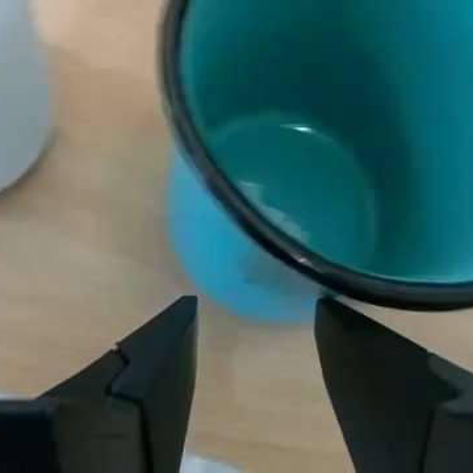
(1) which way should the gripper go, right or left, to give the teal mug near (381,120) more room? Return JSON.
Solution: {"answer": "left"}
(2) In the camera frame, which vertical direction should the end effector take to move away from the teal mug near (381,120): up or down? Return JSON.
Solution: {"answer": "down"}
